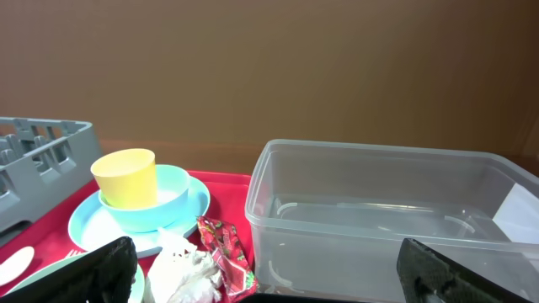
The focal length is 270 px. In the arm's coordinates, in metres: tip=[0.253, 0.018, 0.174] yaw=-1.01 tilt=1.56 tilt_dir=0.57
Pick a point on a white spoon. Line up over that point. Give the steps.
White spoon: at (13, 266)
Where the gripper would land: below the image
Gap right in the image ≈ -0.284 m
Gap up in the image ≈ 0.146 m
Image right, in the arm's axes = (cos(yaw), sin(yaw)) = (cos(-1.01), sin(-1.01)) = (0.532, -0.847)
Image up, in the arm's axes = (-sin(yaw), cos(yaw)) = (0.847, 0.532)
Move = gap right * image right + gap up * image up = -0.284 * (0.532, -0.847) + 0.146 * (0.847, 0.532) = (-0.027, 0.318) m
Target = tip + move = (0.253, 0.018) + (-0.027, 0.318) = (0.226, 0.336) m
Distance to move = sqrt((-0.027)^2 + 0.318^2) = 0.319 m
Lined up before the move (within 0.02 m)? 0.319 >= 0.02, so no
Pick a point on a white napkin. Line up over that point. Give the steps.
White napkin: at (184, 279)
Where the gripper would land: below the image
Gap right in the image ≈ -0.080 m
Gap up in the image ≈ 0.117 m
Image right, in the arm's axes = (cos(yaw), sin(yaw)) = (cos(-1.01), sin(-1.01)) = (0.532, -0.847)
Image up, in the arm's axes = (-sin(yaw), cos(yaw)) = (0.847, 0.532)
Move = gap right * image right + gap up * image up = -0.080 * (0.532, -0.847) + 0.117 * (0.847, 0.532) = (0.057, 0.130) m
Target = tip + move = (0.253, 0.018) + (0.057, 0.130) = (0.310, 0.148) m
Distance to move = sqrt(0.057^2 + 0.130^2) = 0.142 m
Lined up before the move (within 0.02 m)? 0.142 >= 0.02, so no
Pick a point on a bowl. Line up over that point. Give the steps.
Bowl: at (141, 220)
Where the gripper would land: below the image
Gap right in the image ≈ -0.152 m
Gap up in the image ≈ 0.189 m
Image right, in the arm's axes = (cos(yaw), sin(yaw)) = (cos(-1.01), sin(-1.01)) = (0.532, -0.847)
Image up, in the arm's axes = (-sin(yaw), cos(yaw)) = (0.847, 0.532)
Move = gap right * image right + gap up * image up = -0.152 * (0.532, -0.847) + 0.189 * (0.847, 0.532) = (0.079, 0.229) m
Target = tip + move = (0.253, 0.018) + (0.079, 0.229) = (0.332, 0.247) m
Distance to move = sqrt(0.079^2 + 0.229^2) = 0.242 m
Lined up before the move (within 0.02 m)? 0.242 >= 0.02, so no
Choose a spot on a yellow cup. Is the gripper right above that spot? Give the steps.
Yellow cup: at (124, 172)
Where the gripper would land: below the image
Gap right in the image ≈ -0.176 m
Gap up in the image ≈ 0.218 m
Image right, in the arm's axes = (cos(yaw), sin(yaw)) = (cos(-1.01), sin(-1.01)) = (0.532, -0.847)
Image up, in the arm's axes = (-sin(yaw), cos(yaw)) = (0.847, 0.532)
Move = gap right * image right + gap up * image up = -0.176 * (0.532, -0.847) + 0.218 * (0.847, 0.532) = (0.091, 0.265) m
Target = tip + move = (0.253, 0.018) + (0.091, 0.265) = (0.344, 0.283) m
Distance to move = sqrt(0.091^2 + 0.265^2) = 0.280 m
Lined up (within 0.02 m)? 0.280 >= 0.02, so no
